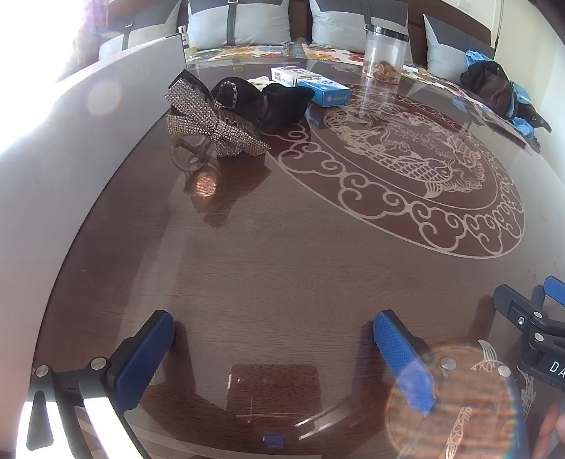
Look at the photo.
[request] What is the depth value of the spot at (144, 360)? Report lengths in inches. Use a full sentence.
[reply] Seen from the camera, the spot at (144, 360) lies at a depth of 2.8 in.
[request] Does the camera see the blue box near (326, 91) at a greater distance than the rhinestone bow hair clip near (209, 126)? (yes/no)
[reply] yes
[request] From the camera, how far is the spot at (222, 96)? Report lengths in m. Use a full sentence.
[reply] From the lens, the spot at (222, 96) is about 0.181 m away.
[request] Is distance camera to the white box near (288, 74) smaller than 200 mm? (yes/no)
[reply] no
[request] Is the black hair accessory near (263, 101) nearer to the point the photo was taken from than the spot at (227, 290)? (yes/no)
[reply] no
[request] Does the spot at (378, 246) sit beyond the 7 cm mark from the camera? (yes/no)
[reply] yes
